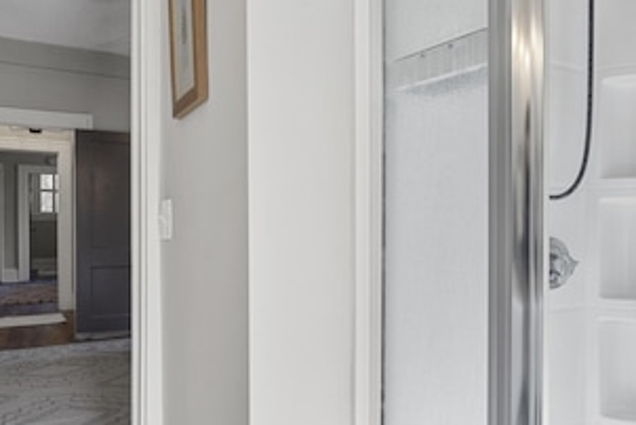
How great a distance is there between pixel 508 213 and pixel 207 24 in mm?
957

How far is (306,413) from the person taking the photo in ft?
3.58

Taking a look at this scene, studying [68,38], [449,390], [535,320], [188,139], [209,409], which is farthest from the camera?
[68,38]

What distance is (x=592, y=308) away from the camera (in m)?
1.62

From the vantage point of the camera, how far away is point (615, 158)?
5.41 feet

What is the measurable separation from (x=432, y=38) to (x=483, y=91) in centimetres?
19

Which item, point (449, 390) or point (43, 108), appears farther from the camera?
point (43, 108)

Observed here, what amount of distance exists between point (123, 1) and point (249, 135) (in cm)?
355

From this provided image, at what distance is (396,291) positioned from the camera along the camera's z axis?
108cm

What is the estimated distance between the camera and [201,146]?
1438 mm

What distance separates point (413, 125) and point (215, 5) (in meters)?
0.57

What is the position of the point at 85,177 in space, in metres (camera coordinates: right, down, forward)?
(-2.16, -0.32, 5.49)

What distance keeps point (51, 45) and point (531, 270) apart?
17.7 ft

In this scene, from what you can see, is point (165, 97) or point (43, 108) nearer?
point (165, 97)

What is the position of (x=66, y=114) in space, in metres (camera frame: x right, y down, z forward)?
(-2.22, -0.88, 5.26)

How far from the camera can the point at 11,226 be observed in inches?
426

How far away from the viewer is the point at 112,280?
5.57 metres

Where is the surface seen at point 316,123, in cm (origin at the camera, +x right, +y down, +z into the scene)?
(1, -18, 111)

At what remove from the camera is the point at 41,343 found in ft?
17.4

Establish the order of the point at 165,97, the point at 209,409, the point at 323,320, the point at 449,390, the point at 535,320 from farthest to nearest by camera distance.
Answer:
the point at 165,97 → the point at 209,409 → the point at 323,320 → the point at 449,390 → the point at 535,320

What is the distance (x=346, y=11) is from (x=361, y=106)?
19 centimetres

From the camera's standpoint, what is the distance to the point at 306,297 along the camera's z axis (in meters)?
1.10

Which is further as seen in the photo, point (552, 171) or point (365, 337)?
point (552, 171)
